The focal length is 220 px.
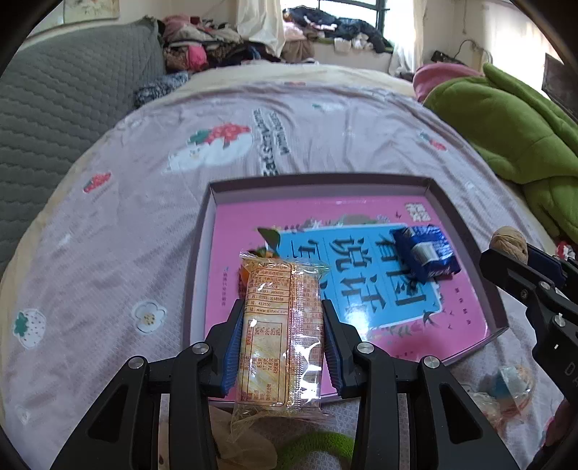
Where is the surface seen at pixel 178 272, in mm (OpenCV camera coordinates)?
(-105, 23, 201)

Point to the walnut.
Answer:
(509, 244)

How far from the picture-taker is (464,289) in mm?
185

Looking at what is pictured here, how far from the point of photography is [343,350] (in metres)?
0.078

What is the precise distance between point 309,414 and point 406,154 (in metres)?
0.411

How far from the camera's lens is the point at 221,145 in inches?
13.37

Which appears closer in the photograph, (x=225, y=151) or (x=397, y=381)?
(x=397, y=381)

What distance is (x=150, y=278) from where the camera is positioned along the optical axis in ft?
0.640

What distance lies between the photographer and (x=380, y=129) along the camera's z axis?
38.2 cm

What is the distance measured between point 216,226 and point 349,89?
0.618m

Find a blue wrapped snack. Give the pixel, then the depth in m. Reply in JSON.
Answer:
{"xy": [426, 253], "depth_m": 0.184}

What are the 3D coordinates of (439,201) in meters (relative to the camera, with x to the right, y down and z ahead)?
(0.208, -0.063, 0.247)

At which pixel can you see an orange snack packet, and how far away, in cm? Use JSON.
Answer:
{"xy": [282, 325], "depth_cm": 9.8}

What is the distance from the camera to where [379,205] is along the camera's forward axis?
0.256 meters

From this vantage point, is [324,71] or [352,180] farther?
[324,71]

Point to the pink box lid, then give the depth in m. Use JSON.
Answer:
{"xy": [238, 231], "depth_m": 0.234}

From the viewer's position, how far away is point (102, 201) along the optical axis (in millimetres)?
269

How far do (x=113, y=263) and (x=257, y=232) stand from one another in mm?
177

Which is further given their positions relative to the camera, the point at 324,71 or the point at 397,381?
the point at 324,71

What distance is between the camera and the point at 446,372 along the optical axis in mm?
55

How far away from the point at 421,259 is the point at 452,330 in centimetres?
8.0
